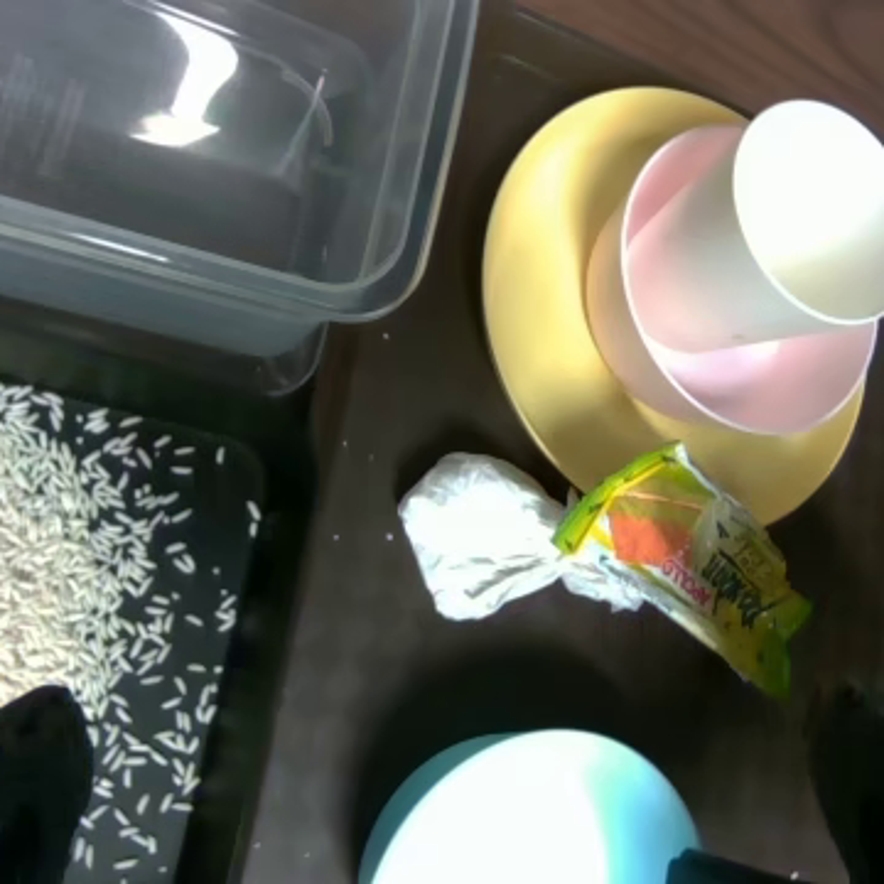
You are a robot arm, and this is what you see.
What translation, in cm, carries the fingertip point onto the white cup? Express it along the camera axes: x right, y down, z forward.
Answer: (10.7, -9.3, 16.1)
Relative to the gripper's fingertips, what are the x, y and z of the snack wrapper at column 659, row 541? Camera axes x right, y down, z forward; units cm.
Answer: (7.7, 0.1, 18.8)
